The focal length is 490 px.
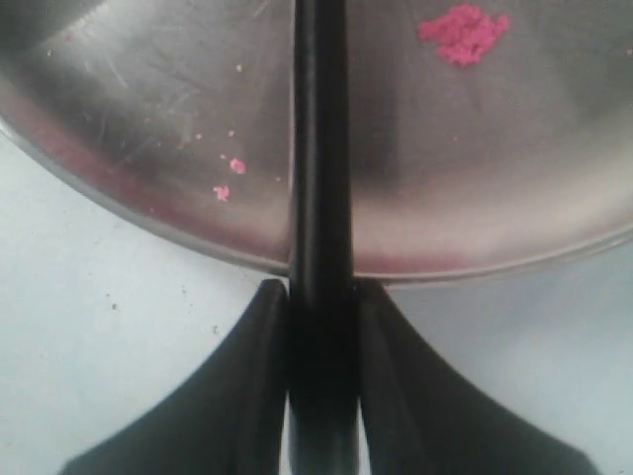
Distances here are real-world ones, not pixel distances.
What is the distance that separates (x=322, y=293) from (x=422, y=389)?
0.04 meters

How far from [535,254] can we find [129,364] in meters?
0.12

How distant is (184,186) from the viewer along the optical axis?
12.1 centimetres

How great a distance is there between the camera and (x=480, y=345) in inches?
5.37

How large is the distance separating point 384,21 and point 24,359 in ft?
0.46

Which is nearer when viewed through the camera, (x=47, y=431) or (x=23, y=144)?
(x=23, y=144)

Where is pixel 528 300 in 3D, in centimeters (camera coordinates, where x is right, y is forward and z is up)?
(5.8, 13.3, -2.4)

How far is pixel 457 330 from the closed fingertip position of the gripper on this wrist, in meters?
0.04

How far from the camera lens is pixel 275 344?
0.09 meters

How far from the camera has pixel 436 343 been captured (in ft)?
0.45

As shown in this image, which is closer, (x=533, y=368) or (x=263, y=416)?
(x=263, y=416)

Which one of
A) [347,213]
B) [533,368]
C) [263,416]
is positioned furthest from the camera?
[533,368]

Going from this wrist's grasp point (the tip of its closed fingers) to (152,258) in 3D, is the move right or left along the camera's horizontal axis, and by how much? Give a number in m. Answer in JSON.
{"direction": "left", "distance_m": 0.045}

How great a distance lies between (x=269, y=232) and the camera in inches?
4.62

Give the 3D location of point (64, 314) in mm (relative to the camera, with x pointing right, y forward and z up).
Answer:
(-73, 143, -29)

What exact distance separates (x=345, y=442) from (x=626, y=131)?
0.10 m

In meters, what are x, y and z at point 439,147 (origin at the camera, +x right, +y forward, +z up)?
(0.031, 0.121, 0.016)

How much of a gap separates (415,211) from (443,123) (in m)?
0.02

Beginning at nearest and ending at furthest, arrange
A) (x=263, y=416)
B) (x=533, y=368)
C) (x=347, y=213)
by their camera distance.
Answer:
(x=263, y=416)
(x=347, y=213)
(x=533, y=368)

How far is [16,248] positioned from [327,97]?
0.329 ft

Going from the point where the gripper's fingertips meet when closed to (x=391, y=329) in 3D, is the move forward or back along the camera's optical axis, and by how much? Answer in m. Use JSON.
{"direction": "back", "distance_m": 0.035}

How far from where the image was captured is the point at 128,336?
142mm

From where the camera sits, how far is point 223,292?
0.452ft

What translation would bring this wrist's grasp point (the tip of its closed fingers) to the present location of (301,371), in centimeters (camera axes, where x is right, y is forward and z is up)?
(-0.2, -3.9, 0.5)

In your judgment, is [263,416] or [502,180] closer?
[263,416]

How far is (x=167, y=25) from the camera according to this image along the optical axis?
11.9 cm

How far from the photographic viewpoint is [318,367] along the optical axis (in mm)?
101
